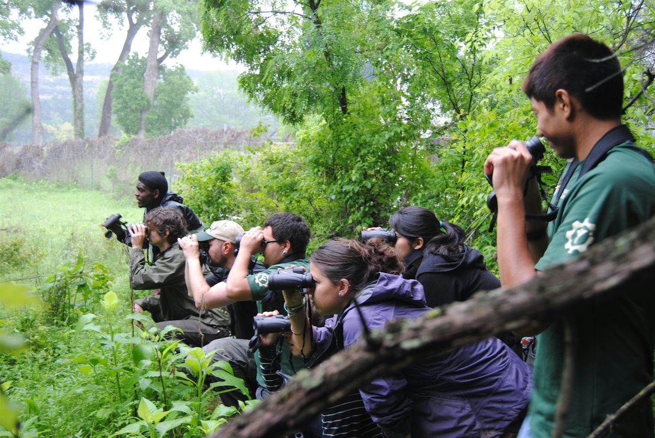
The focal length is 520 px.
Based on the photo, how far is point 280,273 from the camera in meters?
2.40

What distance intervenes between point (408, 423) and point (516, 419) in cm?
42

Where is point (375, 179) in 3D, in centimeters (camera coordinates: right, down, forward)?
(56, -46, 608)

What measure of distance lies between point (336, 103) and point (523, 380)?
4.31 m

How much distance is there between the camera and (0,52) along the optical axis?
19.2ft

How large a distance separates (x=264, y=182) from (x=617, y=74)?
594 cm

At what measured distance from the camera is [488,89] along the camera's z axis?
4.58 metres

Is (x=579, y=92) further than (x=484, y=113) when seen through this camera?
No

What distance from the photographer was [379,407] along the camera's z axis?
2.04 m

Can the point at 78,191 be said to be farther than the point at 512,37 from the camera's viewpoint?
Yes

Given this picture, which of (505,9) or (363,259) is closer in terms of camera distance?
(363,259)

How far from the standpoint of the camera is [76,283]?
4.45 m

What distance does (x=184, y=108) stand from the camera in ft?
92.3

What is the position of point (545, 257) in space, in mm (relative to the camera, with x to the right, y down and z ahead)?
(509, 91, 1226)

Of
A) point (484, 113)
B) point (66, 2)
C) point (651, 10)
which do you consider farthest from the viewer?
point (484, 113)

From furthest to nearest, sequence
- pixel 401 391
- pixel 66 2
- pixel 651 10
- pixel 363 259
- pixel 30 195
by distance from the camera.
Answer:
1. pixel 30 195
2. pixel 651 10
3. pixel 363 259
4. pixel 401 391
5. pixel 66 2

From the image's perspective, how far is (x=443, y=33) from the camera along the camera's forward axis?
5.84 meters

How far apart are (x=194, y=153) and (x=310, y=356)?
50.6ft

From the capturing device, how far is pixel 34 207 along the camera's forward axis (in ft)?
43.9

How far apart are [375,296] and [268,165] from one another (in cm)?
516

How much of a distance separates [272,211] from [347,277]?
4.60 metres

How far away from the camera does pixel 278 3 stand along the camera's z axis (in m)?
6.75

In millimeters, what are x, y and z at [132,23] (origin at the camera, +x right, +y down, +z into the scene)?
(-6980, -6990, 18750)
